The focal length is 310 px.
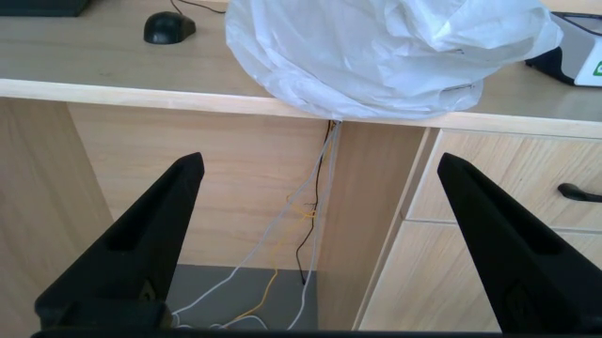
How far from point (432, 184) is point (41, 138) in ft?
2.757

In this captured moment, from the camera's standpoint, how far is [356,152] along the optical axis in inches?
24.61

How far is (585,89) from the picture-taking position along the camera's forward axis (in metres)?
0.339

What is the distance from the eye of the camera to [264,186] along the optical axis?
93.6 centimetres

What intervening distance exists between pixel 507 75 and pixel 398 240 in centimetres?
24.3

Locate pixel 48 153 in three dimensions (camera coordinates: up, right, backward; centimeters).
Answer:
(4.9, -61.4, -71.5)

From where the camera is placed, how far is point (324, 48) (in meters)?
0.241

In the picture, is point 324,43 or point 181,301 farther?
point 181,301

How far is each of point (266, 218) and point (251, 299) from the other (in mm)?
320

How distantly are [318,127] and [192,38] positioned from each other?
1.454ft

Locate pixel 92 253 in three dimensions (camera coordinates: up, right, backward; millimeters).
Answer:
(-20, -53, -75)

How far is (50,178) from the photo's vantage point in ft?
2.390

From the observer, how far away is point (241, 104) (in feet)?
0.923

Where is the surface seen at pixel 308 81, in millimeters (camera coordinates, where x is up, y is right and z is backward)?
(79, 7, -255)

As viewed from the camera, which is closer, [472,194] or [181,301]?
[472,194]

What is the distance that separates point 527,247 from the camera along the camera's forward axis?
81mm

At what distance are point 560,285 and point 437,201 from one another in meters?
0.306

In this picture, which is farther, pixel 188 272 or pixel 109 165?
pixel 188 272

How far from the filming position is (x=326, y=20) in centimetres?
23.4

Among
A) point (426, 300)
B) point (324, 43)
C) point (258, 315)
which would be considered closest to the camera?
point (324, 43)

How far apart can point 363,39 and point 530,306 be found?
0.195 meters

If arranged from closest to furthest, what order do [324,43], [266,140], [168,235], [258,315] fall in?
[168,235] < [324,43] < [266,140] < [258,315]

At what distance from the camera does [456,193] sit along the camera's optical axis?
11.7cm
